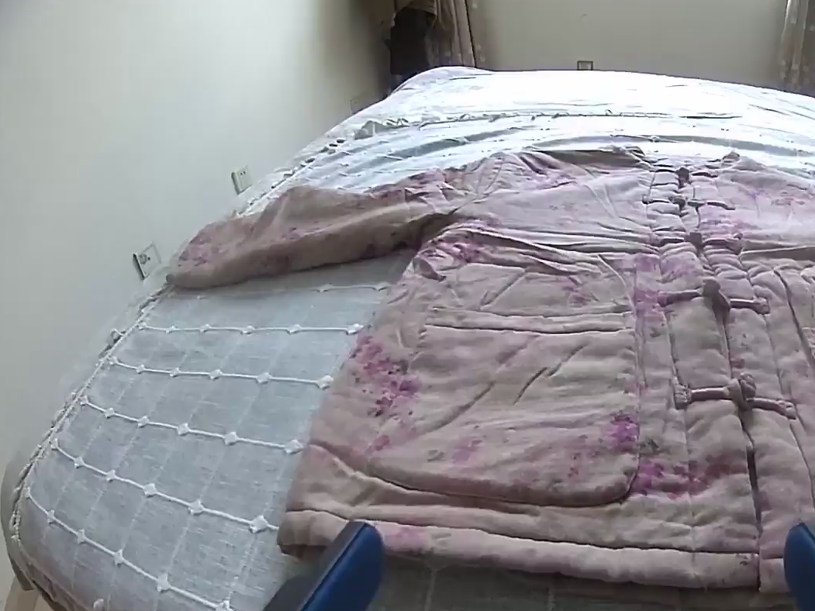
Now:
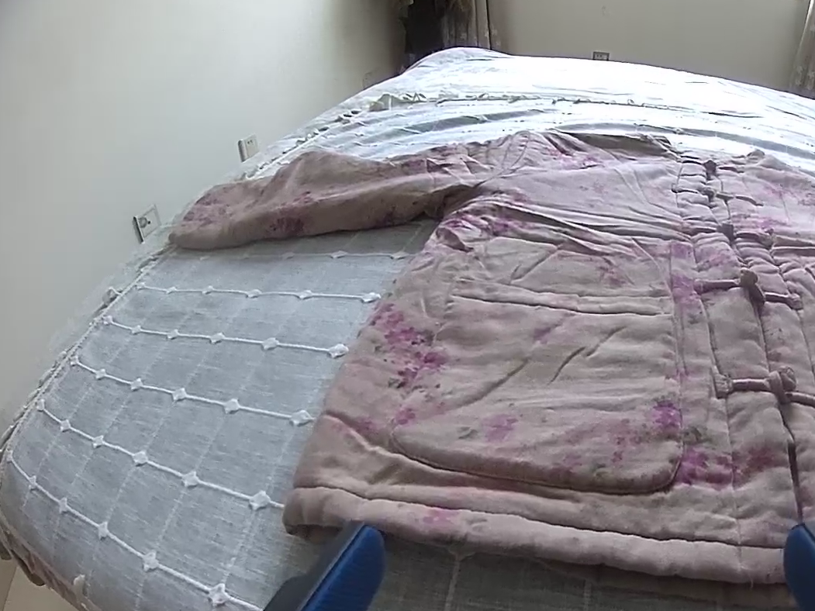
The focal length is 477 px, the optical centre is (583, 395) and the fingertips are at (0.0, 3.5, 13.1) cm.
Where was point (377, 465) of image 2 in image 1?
[357, 489]
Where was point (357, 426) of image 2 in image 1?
[339, 454]
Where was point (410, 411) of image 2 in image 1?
[386, 437]
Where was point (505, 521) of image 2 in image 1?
[468, 535]
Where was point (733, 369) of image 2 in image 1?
[693, 379]
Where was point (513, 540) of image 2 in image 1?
[474, 553]
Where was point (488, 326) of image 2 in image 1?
[457, 353]
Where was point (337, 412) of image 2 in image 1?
[321, 441]
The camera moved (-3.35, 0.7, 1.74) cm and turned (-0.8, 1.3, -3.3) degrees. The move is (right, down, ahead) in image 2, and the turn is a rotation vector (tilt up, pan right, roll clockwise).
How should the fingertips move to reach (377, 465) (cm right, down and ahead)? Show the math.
Match in image 1: (357, 489)
Lens distortion: too large to triangulate
Estimated depth ≈ 25.7 cm
Right of the camera ≈ -12.0 cm
Down from the camera ≈ 4.1 cm
From the fingertips = (right, down, depth) − fingertips = (-12.0, 4.1, 25.7) − (0.0, 3.5, 13.1) = (-12.0, 0.6, 12.6) cm
If I closed now, would that point be between the fingertips? no
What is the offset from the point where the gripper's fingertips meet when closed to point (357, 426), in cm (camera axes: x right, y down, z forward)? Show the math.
Match in image 1: (339, 454)
Lens distortion: too large to triangulate
Estimated depth ≈ 27.2 cm
Right of the camera ≈ -14.0 cm
Down from the camera ≈ 2.0 cm
From the fingertips = (right, down, depth) − fingertips = (-14.0, 2.0, 27.2) − (0.0, 3.5, 13.1) = (-14.0, -1.5, 14.1) cm
If I closed now, would that point be between the fingertips? no
